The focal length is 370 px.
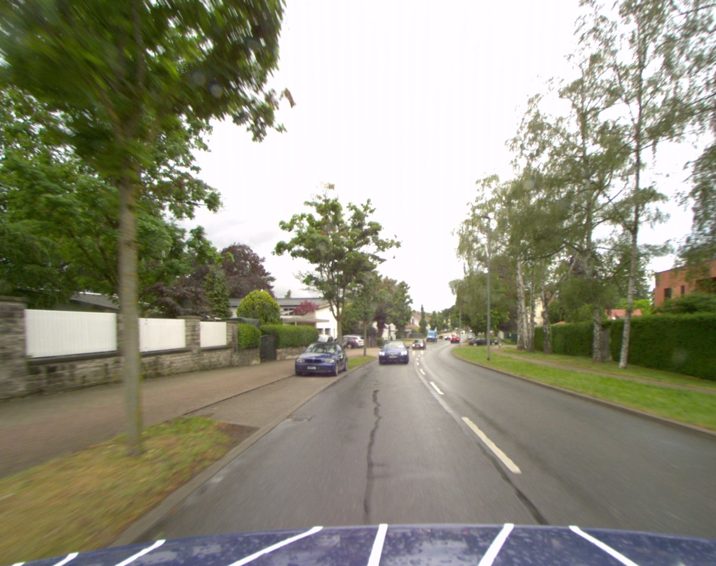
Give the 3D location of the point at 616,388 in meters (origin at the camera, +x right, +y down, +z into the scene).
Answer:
(7.62, 3.05, 10.09)

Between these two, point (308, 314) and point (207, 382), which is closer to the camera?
point (207, 382)

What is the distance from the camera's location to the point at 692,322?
48.3 feet

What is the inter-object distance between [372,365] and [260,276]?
4940cm

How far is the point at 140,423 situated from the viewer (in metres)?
6.84

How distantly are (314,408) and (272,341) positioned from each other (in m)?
15.4

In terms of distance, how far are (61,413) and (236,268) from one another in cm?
6168

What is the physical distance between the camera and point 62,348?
9.28 metres

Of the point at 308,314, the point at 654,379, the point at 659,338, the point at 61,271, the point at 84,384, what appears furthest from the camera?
the point at 308,314

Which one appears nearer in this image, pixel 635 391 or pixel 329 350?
pixel 635 391

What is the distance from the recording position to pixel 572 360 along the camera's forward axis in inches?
941

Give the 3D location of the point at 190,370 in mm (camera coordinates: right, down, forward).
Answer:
(-6198, 3277, 13948)

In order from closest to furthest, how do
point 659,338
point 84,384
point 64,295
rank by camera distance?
point 84,384, point 659,338, point 64,295

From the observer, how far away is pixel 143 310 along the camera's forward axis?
57.6 ft

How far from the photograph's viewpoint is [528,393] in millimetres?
10098

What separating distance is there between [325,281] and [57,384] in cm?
1152

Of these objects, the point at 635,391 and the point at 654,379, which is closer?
the point at 635,391

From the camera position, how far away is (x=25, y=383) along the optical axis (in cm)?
801

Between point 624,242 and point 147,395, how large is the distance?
22.7 meters

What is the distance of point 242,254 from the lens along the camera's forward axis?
6788 cm

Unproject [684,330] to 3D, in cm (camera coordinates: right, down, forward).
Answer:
(1449, 208, 1535)

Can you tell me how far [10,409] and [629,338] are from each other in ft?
71.8

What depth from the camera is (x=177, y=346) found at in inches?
542
